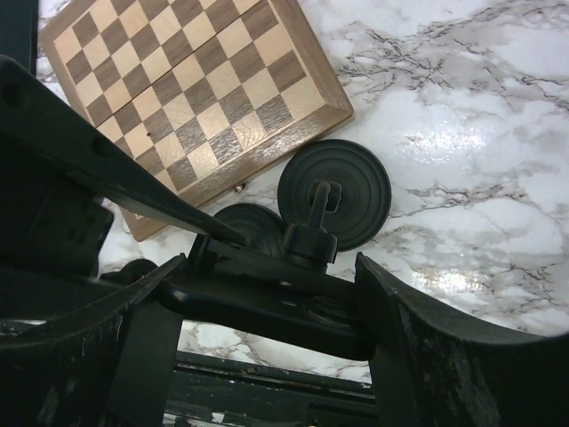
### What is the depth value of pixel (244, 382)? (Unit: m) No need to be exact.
0.07m

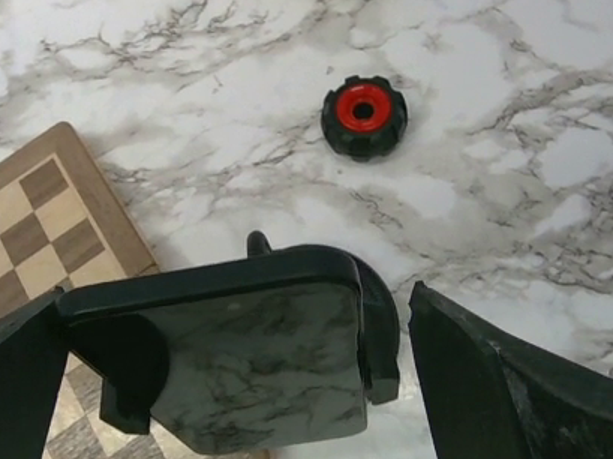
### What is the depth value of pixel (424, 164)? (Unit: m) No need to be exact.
0.41m

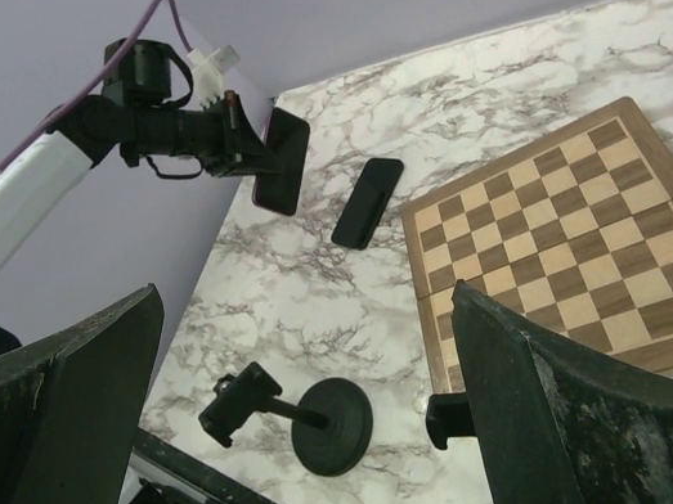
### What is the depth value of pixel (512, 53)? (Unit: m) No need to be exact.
0.71m

